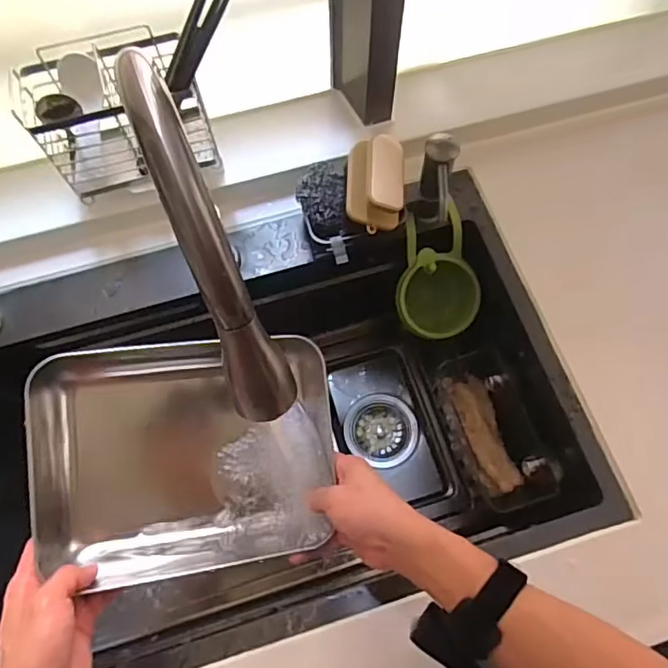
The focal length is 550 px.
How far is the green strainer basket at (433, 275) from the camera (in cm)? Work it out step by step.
Edges: (409, 213), (446, 338)
True size across the view ~ 16.8 cm
Size in pixels = sqrt((446 - 409)**2 + (338 - 213)**2) = 130 px
Distance = focal length * true size / size in pixels = 550 * 16.8 / 130 = 71.1 cm
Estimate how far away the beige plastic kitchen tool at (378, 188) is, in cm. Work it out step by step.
Edges: (375, 136), (375, 231)
True size across the view ~ 10.4 cm
Size in pixels = 231 - 136 = 95 px
Distance = focal length * true size / size in pixels = 550 * 10.4 / 95 = 60.2 cm
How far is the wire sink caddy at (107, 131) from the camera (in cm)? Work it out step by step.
Edges: (25, 131), (197, 84)
True size across the view ~ 18.8 cm
Size in pixels = sqrt((197 - 25)**2 + (131 - 84)**2) = 178 px
Distance = focal length * true size / size in pixels = 550 * 18.8 / 178 = 58.1 cm
